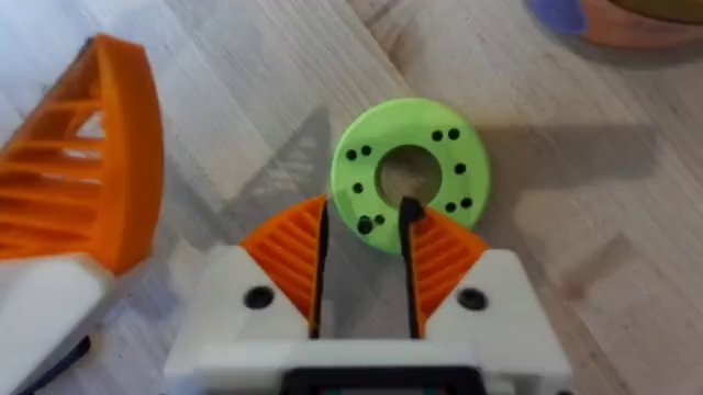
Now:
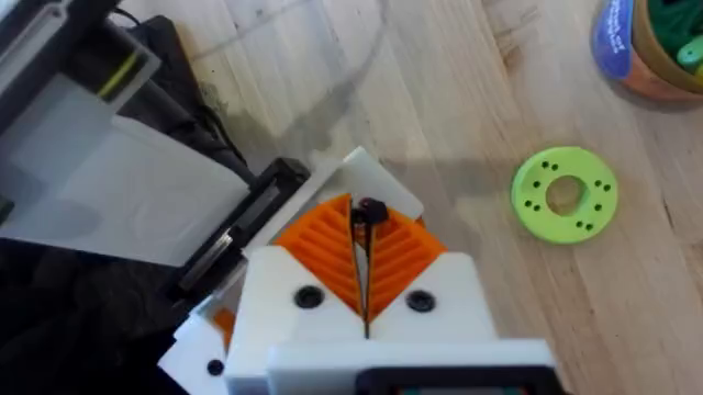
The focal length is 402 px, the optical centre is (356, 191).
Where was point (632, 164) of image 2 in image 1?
[643, 162]
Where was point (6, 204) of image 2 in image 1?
moved
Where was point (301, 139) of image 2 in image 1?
hidden
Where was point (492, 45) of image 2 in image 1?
[366, 38]
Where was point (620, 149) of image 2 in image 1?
[615, 144]
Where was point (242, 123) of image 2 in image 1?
hidden
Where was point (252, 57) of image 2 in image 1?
hidden
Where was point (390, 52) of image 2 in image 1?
[225, 91]
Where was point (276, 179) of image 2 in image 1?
moved
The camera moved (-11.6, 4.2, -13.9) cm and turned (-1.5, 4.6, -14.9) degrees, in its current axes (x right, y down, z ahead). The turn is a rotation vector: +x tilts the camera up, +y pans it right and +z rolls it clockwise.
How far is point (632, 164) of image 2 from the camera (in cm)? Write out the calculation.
Match in image 1: (643, 162)
Lens distortion: small
With the camera's turn undone = (643, 162) rotated by (1.5, -4.6, 14.9) degrees = (596, 220)
Shift in y = 220 − 164 = 56 px
Pixels from centre = 220 − 191 = 29 px
Depth = (focal length × move down − pixels from centre × move ahead) ÷ shift = (402 × 4.2 − 29 × (-13.9)) ÷ 56 = (1688.4 − (-403.1)) ÷ 56 = 2091.5 ÷ 56 = 37.3 cm
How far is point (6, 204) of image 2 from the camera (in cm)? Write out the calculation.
Match in image 1: it moved, so can't triangulate
Depth ≈ 12.2 cm
